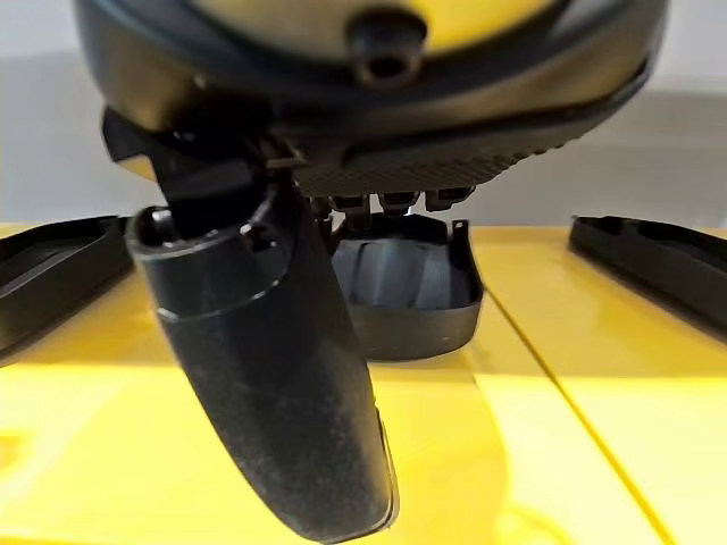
### From where this photo was taken, how far away is the point at <343, 329>?
About 6.6 centimeters.

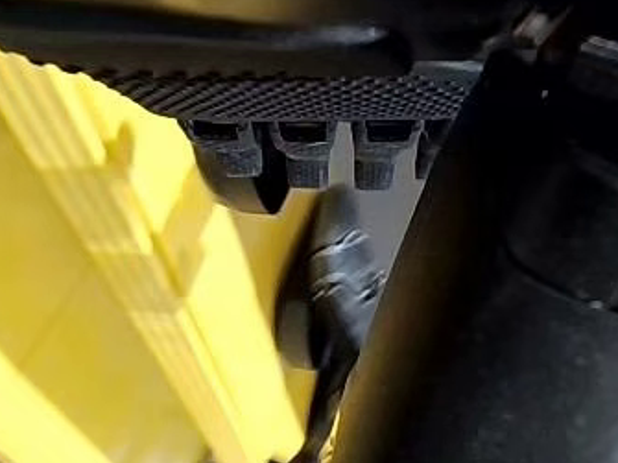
### From where this photo was taken, how far away is the point at <85, 35>?
About 6.5 centimeters.

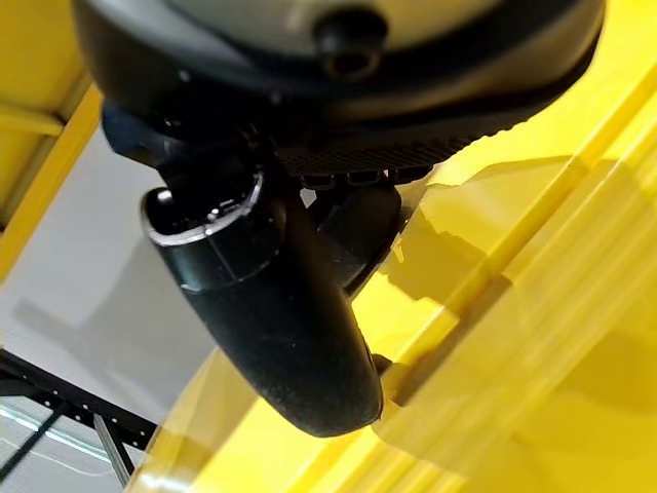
### From where this photo was taken, how far away is the point at <626, 82>?
About 9.9 centimeters.

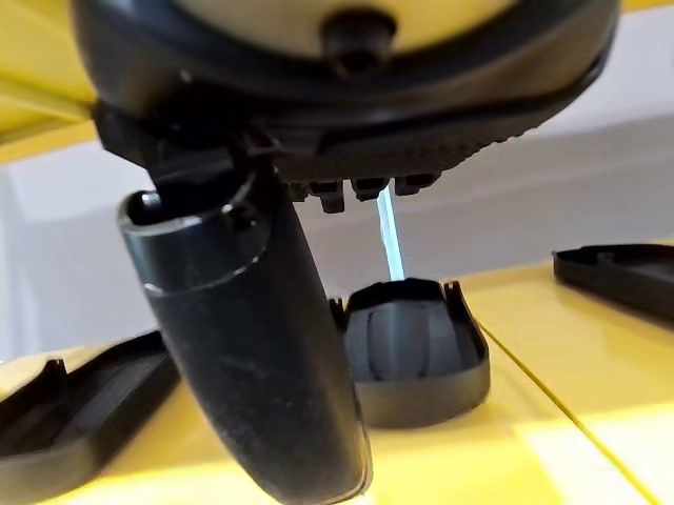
### From where this photo was taken, how far away is the point at <33, 344>?
About 76.7 centimeters.

